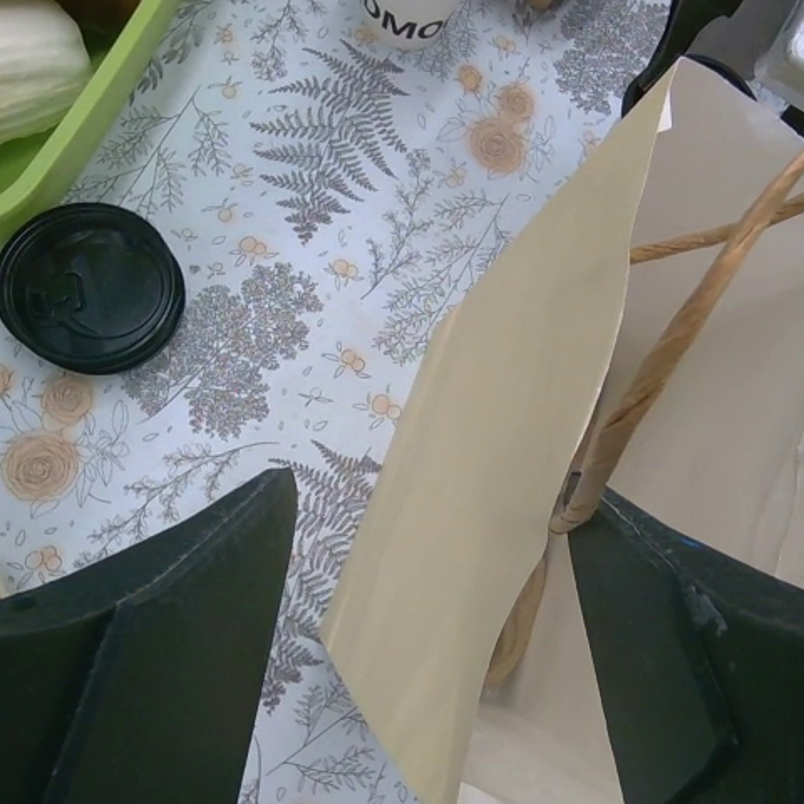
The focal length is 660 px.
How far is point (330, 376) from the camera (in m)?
0.419
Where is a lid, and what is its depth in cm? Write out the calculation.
Location: (89, 283)
Opposite edges: (31, 348), (152, 227)
Span in pixels = √((152 − 31)² + (348 − 227)²) = 171 px
Real span ≈ 9.1 cm
Depth = focal length × real span ÷ span in pixels = 660 × 9.1 ÷ 171 = 35.1 cm
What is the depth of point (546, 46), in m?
0.509
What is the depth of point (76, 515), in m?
0.367
